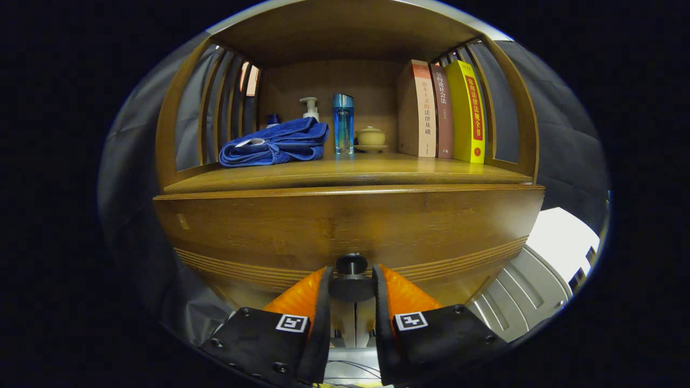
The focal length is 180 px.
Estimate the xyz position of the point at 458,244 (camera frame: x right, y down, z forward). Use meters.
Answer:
(0.113, 0.053, 0.155)

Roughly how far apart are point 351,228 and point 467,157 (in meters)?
0.295

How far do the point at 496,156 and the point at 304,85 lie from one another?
536 millimetres

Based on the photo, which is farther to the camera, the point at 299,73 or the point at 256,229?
the point at 299,73

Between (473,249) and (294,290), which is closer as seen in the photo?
(294,290)

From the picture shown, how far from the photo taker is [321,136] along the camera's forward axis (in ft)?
0.917

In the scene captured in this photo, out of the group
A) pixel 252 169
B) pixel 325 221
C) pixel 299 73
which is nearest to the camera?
pixel 325 221

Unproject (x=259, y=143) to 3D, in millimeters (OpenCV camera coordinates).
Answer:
(-145, -106, 240)

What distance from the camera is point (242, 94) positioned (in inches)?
11.89

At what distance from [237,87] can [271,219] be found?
421 mm

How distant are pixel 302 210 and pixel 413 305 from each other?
0.111 meters

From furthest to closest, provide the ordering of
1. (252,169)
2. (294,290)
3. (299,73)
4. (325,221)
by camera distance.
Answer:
(299,73)
(252,169)
(325,221)
(294,290)

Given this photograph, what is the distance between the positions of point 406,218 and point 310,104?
17.31 inches

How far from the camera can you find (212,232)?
0.465ft

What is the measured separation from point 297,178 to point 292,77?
0.491 metres

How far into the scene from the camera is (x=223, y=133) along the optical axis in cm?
28.1

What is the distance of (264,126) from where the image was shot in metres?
0.441

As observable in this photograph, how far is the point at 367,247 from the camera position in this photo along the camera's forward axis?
0.489ft

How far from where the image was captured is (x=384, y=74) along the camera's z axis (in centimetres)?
39.5

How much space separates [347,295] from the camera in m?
0.116

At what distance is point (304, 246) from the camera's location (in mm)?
147

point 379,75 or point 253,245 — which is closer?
point 253,245

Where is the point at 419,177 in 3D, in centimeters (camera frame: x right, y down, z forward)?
(6.1, -2.5, 14.7)
